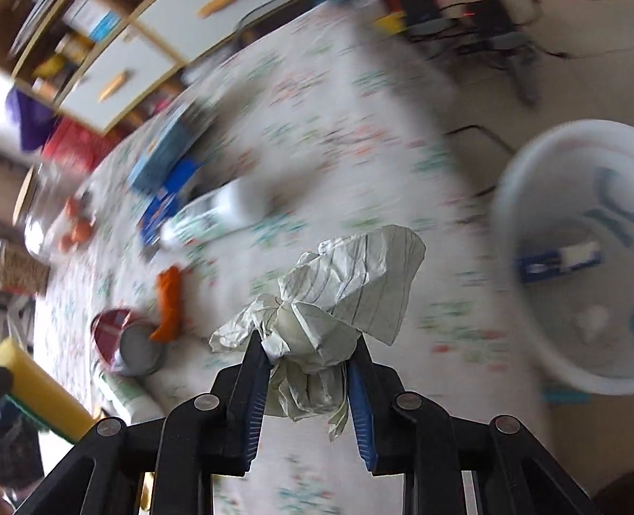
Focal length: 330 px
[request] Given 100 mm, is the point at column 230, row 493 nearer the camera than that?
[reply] No
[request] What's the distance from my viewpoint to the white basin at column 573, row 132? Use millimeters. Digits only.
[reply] 172
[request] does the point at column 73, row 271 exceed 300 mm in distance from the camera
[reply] Yes
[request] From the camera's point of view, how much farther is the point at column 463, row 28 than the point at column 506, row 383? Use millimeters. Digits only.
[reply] 360
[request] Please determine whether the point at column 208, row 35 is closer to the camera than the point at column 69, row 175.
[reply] No
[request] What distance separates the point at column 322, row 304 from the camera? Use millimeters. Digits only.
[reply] 105
